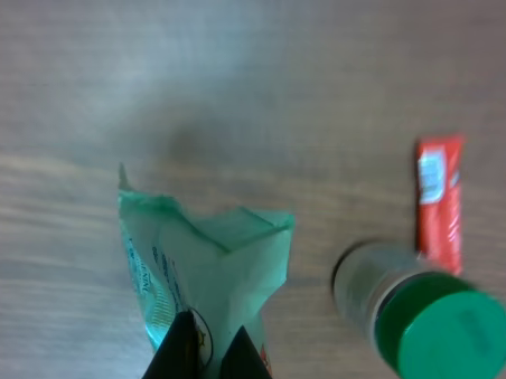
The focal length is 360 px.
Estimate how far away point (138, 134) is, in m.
0.224
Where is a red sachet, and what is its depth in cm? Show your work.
Position in the image: (439, 201)
Edges: (415, 204), (459, 205)
Apparent size = √((459 − 415)² + (205 − 204)²) = 44 px
Actual size ≈ 3.0 cm
Depth = focal length × actual size ÷ apparent size = 360 × 3.0 ÷ 44 = 24.5 cm
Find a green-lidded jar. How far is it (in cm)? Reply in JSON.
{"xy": [441, 329], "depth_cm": 18.1}
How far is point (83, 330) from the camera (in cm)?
25.2
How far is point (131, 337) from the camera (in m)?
0.257
